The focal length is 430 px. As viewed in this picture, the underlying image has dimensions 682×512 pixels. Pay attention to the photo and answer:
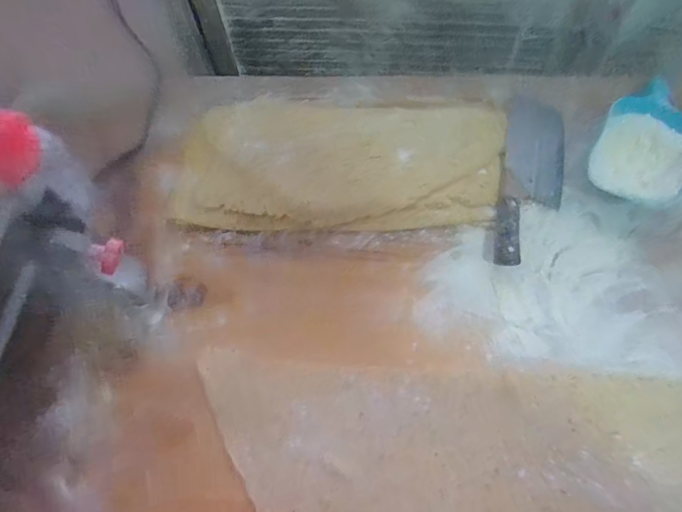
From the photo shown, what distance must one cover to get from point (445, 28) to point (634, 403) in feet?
2.090

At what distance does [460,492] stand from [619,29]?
743mm

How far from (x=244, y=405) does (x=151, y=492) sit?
128mm

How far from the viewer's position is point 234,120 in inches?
25.49

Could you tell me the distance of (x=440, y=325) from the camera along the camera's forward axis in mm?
514

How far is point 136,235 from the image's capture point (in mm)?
603

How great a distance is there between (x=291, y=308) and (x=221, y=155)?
25.2cm

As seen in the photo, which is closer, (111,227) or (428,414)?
(428,414)

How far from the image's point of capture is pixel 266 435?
18.81 inches

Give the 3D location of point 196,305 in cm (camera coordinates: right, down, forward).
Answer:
(-18.3, 6.3, 55.1)

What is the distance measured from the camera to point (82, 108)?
0.645m

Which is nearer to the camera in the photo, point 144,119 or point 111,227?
point 111,227

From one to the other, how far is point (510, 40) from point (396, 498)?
0.738 m

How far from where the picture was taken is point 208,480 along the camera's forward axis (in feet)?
1.524

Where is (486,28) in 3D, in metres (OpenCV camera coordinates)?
(0.250, -0.391, 0.746)

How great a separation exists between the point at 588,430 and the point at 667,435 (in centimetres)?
7.9

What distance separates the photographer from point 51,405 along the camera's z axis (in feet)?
1.656

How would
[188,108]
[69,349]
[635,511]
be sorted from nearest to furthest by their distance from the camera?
1. [635,511]
2. [69,349]
3. [188,108]

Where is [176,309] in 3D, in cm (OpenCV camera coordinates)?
(-20.8, 6.8, 55.0)

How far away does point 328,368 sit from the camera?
1.645 feet

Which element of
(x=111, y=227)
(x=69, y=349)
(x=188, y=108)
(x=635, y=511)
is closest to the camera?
(x=635, y=511)

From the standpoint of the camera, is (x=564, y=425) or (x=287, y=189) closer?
(x=564, y=425)

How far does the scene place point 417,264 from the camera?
0.548 metres
